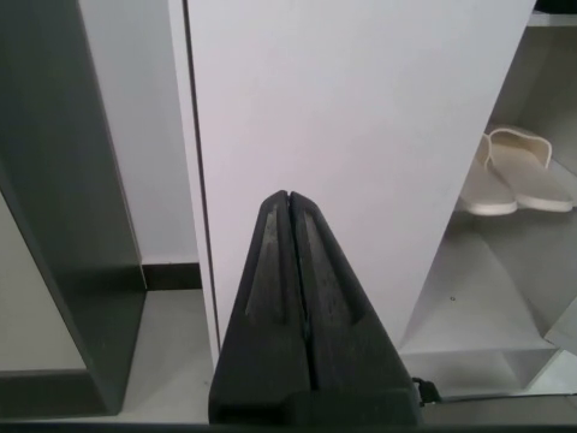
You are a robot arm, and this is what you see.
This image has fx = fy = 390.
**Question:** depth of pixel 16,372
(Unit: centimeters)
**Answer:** 48.2

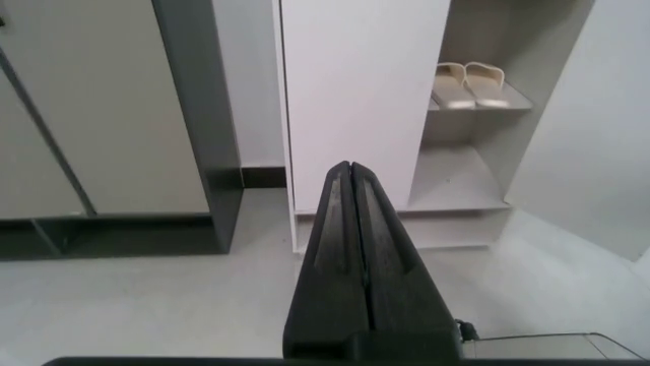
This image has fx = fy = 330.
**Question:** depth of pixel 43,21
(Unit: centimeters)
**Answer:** 46.8

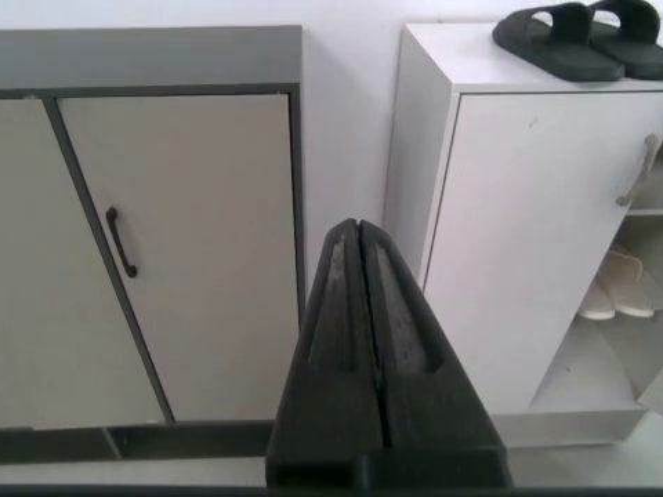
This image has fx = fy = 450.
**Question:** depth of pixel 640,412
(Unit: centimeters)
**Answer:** 88.8

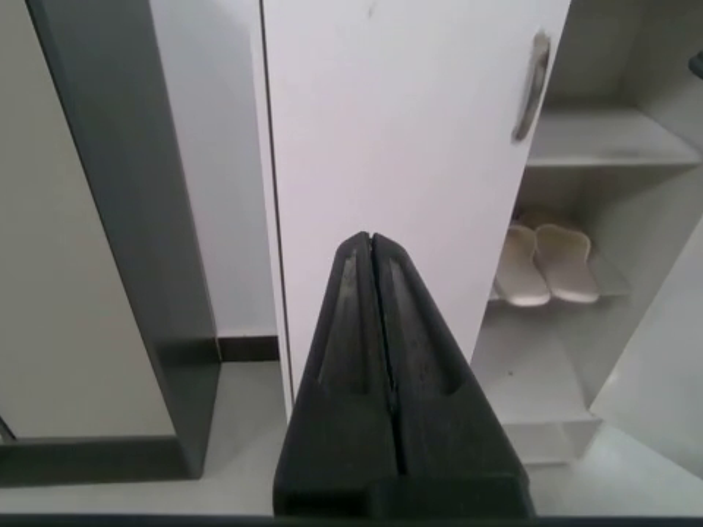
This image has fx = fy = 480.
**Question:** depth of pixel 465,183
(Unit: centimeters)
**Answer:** 46.8

